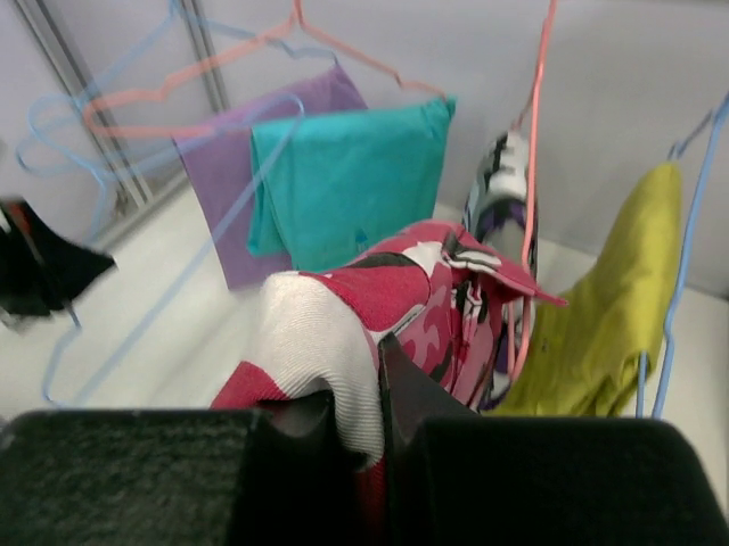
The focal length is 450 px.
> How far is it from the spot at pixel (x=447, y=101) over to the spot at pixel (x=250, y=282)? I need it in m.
0.419 m
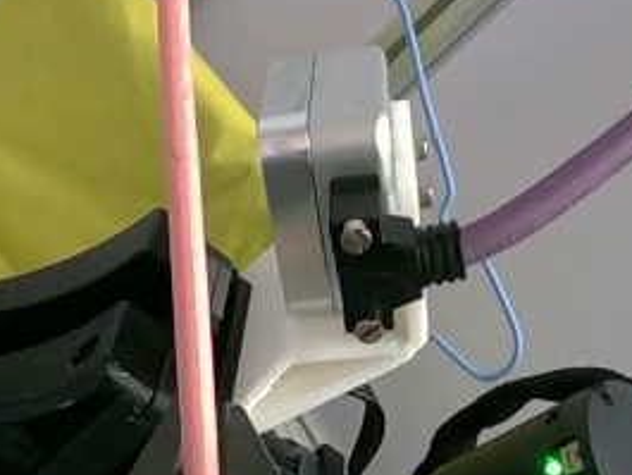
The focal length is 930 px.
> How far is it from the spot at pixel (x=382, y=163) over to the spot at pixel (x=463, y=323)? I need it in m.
0.667 m
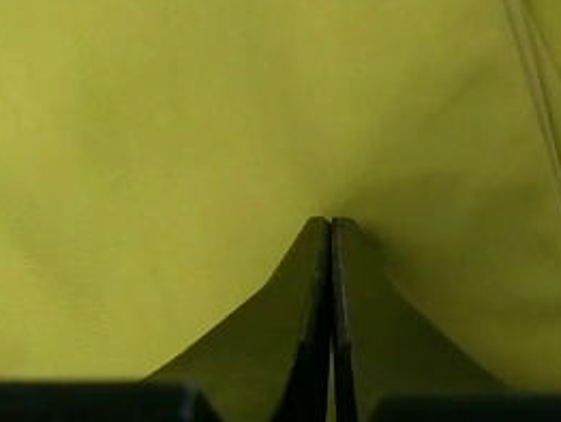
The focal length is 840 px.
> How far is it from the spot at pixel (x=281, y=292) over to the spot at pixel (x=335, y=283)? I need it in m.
0.010 m
